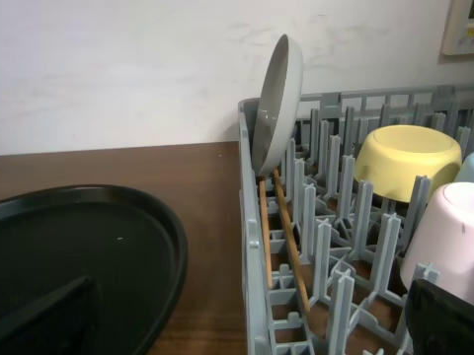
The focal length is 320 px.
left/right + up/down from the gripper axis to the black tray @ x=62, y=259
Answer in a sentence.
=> Move 21 cm left and 16 cm down.
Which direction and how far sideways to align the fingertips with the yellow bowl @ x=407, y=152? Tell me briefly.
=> Maybe 16 cm right.
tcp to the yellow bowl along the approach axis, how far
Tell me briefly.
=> The yellow bowl: 24 cm.
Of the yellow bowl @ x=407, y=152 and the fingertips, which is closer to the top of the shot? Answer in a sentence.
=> The yellow bowl @ x=407, y=152 is nearer the top of the shot than the fingertips.
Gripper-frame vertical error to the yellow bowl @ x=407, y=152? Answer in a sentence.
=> Move 4 cm down.
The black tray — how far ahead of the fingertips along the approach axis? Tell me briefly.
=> Still 21 cm.
